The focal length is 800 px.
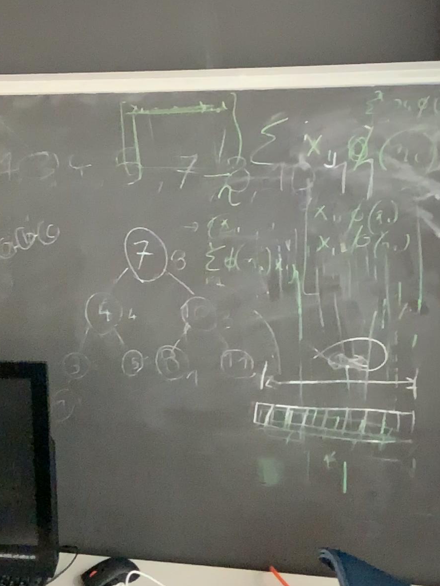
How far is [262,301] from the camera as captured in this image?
1439mm

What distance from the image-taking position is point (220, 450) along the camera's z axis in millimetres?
1527

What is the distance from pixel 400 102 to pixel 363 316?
37cm

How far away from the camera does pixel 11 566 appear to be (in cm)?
143

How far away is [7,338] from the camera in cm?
155

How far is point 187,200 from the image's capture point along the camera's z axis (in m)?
1.41

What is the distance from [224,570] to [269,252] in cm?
62

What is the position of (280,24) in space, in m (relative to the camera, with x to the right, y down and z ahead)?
(0.11, -0.49, 1.42)

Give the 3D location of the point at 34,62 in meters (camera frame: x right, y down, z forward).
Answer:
(-0.36, -0.45, 1.51)

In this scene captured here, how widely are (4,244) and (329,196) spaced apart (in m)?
0.62

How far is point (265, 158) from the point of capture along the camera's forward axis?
54.0 inches

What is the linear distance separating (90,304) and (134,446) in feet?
0.96

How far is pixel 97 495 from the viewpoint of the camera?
5.25 ft

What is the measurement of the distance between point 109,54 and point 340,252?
580 mm

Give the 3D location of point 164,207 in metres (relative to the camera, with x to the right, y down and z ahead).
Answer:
(-0.10, -0.15, 1.42)

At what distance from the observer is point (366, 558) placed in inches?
60.2

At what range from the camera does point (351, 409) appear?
1461 millimetres
